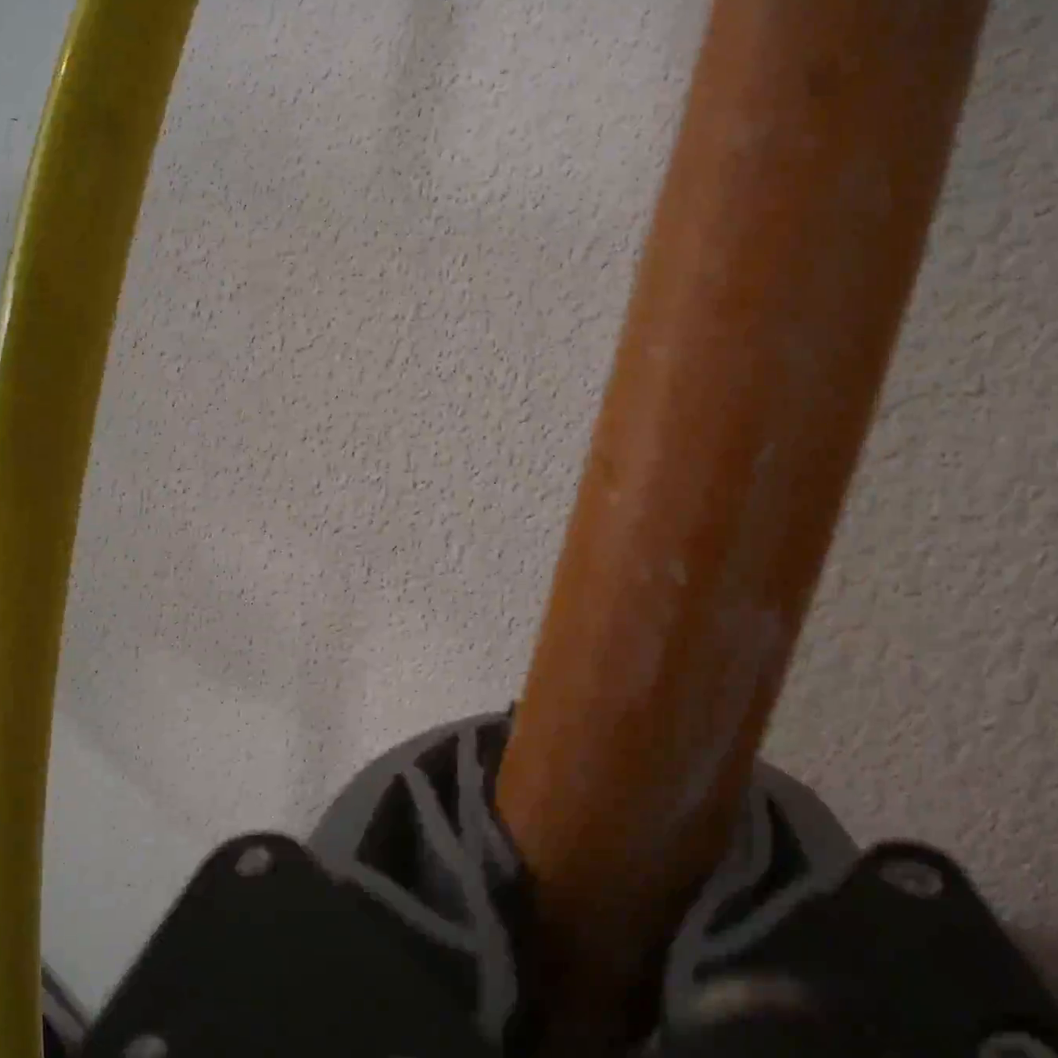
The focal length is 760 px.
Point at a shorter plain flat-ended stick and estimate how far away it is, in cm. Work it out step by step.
Position in the image: (780, 261)
Endpoints: (619, 348), (869, 418)
Size in the image = sqrt((869 - 619)^2 + (418 - 348)^2) = 260 px
Physical size: about 2.5 cm
Depth = focal length * physical size / size in the image = 760 * 2.5 / 260 = 7.3 cm
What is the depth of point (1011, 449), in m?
0.174
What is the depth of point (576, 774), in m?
0.080
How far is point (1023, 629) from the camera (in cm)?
17.9
